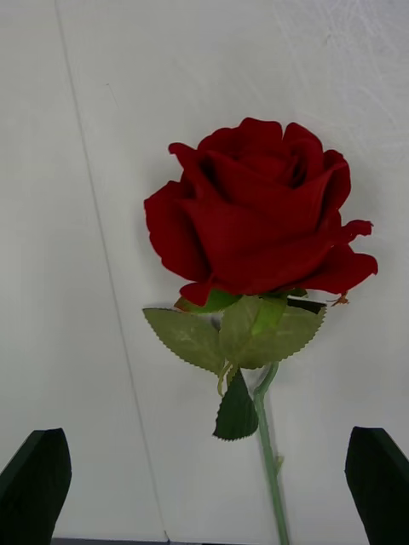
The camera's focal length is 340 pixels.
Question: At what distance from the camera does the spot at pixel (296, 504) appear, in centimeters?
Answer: 22.3cm

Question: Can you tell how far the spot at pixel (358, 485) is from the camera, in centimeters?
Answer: 9.3cm

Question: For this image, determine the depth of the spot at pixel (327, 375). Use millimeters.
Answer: 190mm

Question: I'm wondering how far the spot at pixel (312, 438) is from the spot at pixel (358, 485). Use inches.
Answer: 4.8in

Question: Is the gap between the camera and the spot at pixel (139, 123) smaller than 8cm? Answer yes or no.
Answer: no

